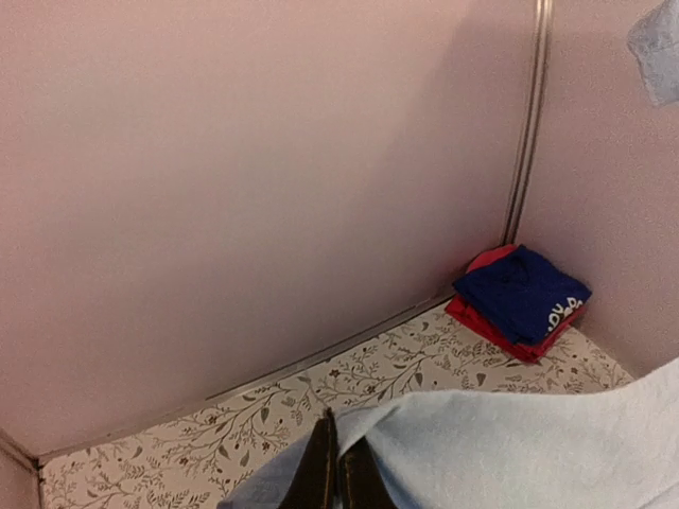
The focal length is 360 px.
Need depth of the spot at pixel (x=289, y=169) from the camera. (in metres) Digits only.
0.474
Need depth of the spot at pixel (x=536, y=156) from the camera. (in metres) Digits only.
0.715
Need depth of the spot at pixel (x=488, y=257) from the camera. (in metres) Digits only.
0.809
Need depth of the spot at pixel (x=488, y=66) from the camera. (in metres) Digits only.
0.554
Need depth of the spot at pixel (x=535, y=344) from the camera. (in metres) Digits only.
0.572
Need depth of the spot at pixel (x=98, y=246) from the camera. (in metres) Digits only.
0.384
